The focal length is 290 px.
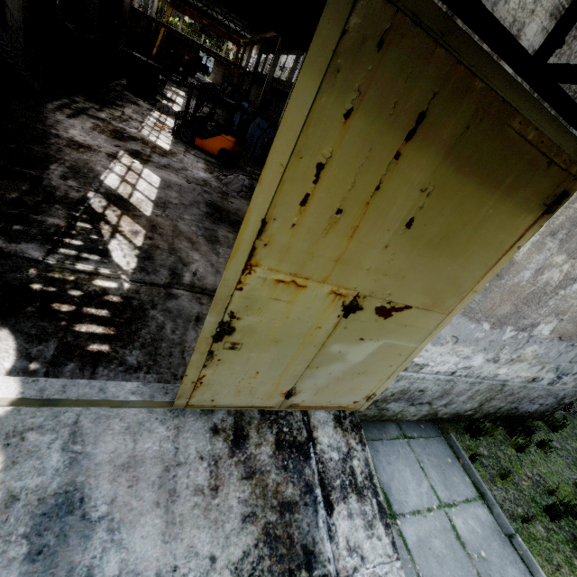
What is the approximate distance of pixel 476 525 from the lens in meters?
4.27

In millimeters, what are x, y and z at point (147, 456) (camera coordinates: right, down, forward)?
(-1431, 1705, 2926)

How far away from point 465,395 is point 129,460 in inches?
211

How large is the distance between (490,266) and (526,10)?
2.11 m

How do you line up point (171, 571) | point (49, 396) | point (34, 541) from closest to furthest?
point (34, 541), point (171, 571), point (49, 396)

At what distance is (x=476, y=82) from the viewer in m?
1.89

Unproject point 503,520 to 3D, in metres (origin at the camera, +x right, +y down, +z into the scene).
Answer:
(3.27, 3.53, 4.39)

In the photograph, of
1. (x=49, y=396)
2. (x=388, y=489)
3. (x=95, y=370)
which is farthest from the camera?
(x=388, y=489)

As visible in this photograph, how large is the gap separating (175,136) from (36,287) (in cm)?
1132

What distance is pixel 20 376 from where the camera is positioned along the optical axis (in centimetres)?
291

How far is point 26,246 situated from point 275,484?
4803 millimetres

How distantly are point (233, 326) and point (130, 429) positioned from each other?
5.24 feet

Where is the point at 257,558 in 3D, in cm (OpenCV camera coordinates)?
(-30, 264, 282)

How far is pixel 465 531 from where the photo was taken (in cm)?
411

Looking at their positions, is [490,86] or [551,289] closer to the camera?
[490,86]

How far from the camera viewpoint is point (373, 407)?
4.63m

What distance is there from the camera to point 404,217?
7.96ft

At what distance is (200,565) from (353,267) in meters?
3.03

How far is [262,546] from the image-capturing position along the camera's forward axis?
2.90 m

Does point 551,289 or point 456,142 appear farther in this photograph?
point 551,289

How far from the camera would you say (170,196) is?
776cm

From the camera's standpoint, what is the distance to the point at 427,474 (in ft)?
15.1

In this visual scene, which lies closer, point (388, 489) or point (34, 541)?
point (34, 541)
